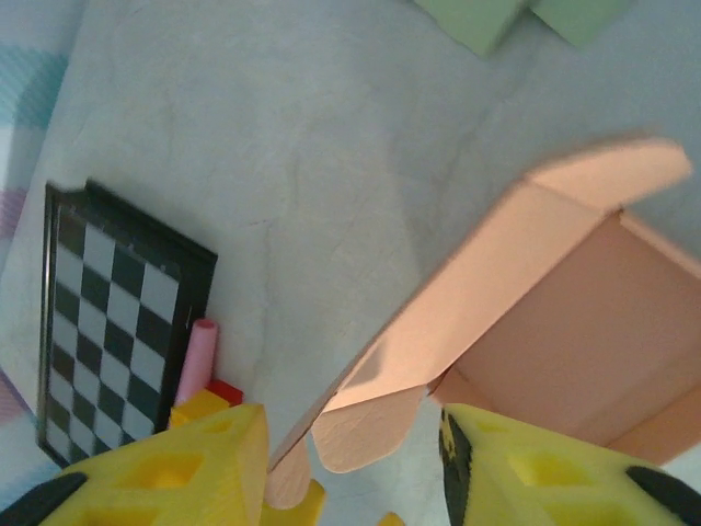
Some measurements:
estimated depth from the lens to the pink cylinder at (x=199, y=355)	39 cm
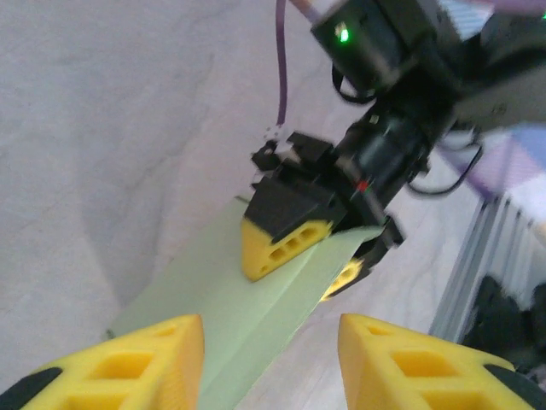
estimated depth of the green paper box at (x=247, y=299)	21 cm
